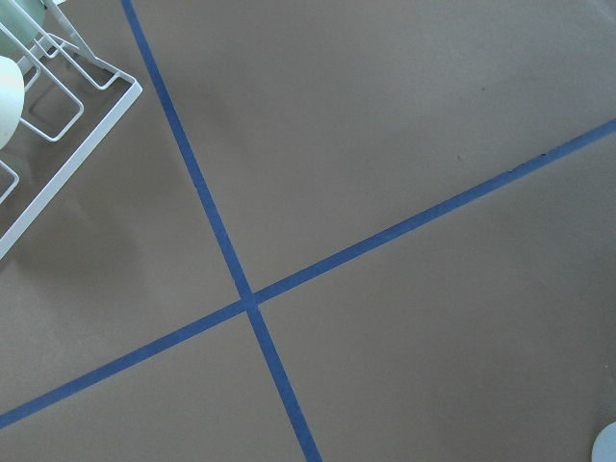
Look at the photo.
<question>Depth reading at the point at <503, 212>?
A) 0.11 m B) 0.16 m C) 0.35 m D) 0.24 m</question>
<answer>C</answer>
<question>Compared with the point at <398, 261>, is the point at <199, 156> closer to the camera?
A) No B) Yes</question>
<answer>A</answer>
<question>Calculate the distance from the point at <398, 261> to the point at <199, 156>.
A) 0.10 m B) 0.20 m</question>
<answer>B</answer>
